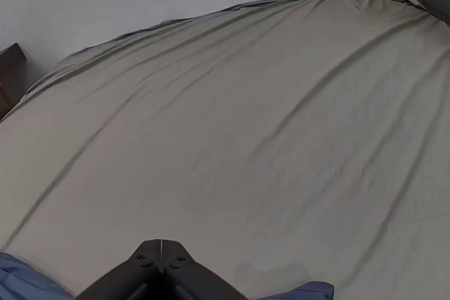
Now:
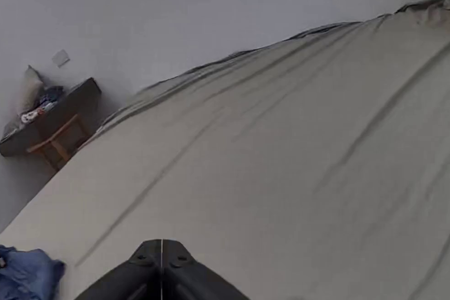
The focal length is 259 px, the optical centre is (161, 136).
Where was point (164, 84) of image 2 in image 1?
[91, 51]
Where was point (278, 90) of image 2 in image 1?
[209, 61]
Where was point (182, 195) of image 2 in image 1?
[108, 167]
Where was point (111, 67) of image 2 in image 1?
[37, 32]
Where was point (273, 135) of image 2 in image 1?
[203, 106]
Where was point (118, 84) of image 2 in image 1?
[44, 50]
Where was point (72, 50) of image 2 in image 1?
out of view
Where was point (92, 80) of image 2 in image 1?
[16, 46]
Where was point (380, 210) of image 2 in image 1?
[314, 184]
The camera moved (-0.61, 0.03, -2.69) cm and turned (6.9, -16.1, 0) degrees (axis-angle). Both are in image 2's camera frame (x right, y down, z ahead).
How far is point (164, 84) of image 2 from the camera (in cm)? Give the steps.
In image 1: (91, 51)
Lens distortion: too large to triangulate
Depth: about 150.5 cm
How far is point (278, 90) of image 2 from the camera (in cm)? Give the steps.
In image 1: (209, 61)
Lens distortion: too large to triangulate
Depth: about 75.8 cm
